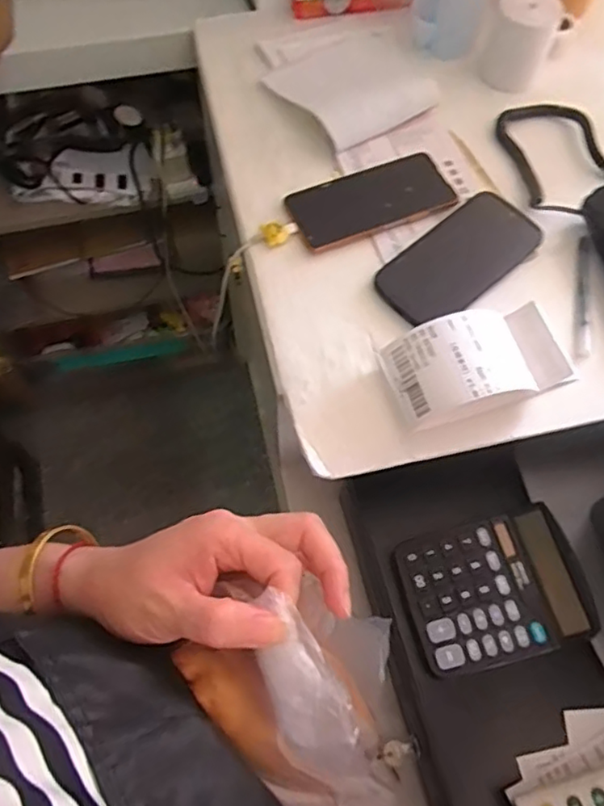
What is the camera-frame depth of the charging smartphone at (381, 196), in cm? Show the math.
Opposite edges: (296, 227), (444, 178)
Real span across the view ≈ 15.6 cm
Span in the image = √((444 − 296)² + (227 − 178)²) = 156 px
Focal length ≈ 610 px
Depth = focal length × real span ÷ span in the image = 610 × 15.6 ÷ 156 = 61.0 cm
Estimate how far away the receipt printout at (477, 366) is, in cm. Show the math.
Opposite edges: (389, 386), (553, 334)
Real span across the view ≈ 14.6 cm
Span in the image = √((553 − 389)² + (386 − 334)²) = 172 px
Depth = focal length × real span ÷ span in the image = 610 × 14.6 ÷ 172 = 51.8 cm
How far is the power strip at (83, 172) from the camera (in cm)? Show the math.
Opposite edges: (10, 187), (155, 177)
Real span across the view ≈ 23.1 cm
Span in the image = √((155 − 10)² + (187 − 177)²) = 145 px
Depth = focal length × real span ÷ span in the image = 610 × 23.1 ÷ 145 = 97.2 cm
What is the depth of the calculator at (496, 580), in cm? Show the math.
Opposite edges: (408, 615), (579, 566)
Real span across the view ≈ 15.3 cm
Span in the image = √((579 − 408)² + (615 − 566)²) = 178 px
Depth = focal length × real span ÷ span in the image = 610 × 15.3 ÷ 178 = 52.4 cm
